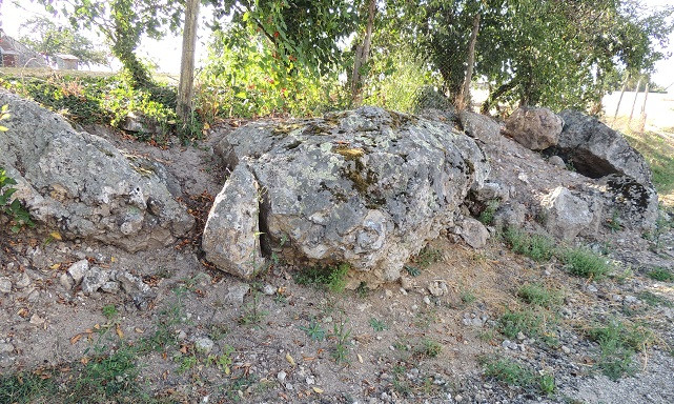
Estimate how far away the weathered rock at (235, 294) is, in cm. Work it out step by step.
Edge pixels: (225, 302), (248, 284)
Real size: about 25.8 cm
Size in pixels = sqrt((248 - 225)^2 + (302 - 284)^2) = 29 px
Focal length: about 410 px
Depth = focal length * real size / size in pixels = 410 * 25.8 / 29 = 364.8 cm
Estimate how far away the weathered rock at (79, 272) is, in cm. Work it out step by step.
Edge pixels: (88, 260), (71, 278)
Real size: about 19.7 cm
Size in pixels = sqrt((88 - 71)^2 + (278 - 260)^2) = 25 px
Depth = focal length * real size / size in pixels = 410 * 19.7 / 25 = 323.1 cm
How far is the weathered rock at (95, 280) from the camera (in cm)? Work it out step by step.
Edge pixels: (82, 291), (105, 270)
Real size: about 25.5 cm
Size in pixels = sqrt((105 - 82)^2 + (291 - 270)^2) = 31 px
Depth = focal length * real size / size in pixels = 410 * 25.5 / 31 = 337.3 cm
